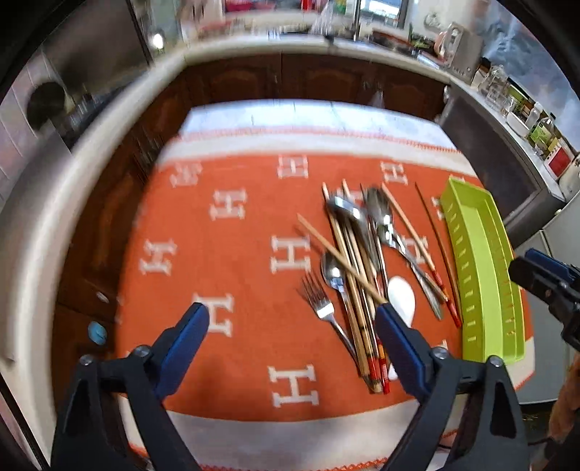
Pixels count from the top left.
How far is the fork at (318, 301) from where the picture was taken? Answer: 235 millimeters
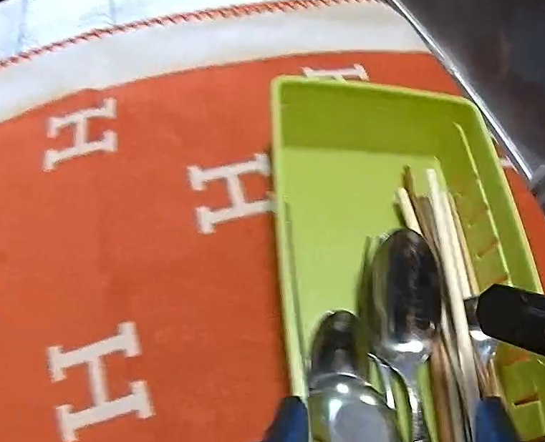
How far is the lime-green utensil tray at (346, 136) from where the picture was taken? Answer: 247 millimeters
